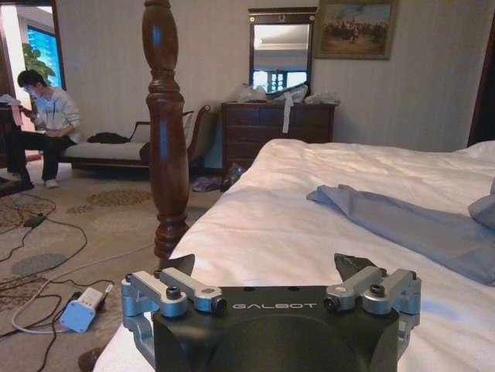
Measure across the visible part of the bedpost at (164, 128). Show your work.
Physical span ≈ 7.5 cm
Opposite edges: (151, 129), (183, 127)
Apparent span = √((183 - 151)² + (129 - 127)²) = 32 px
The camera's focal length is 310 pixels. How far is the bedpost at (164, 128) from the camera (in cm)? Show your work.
Distance from the camera = focal length × physical span / apparent span = 310 × 7.5 / 32 = 72.7 cm
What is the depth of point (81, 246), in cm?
181.0
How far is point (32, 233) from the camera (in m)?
1.97
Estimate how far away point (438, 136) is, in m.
3.46
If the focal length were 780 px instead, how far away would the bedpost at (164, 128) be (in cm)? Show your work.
Distance from the camera = focal length × physical span / apparent span = 780 × 7.5 / 32 = 182.8 cm
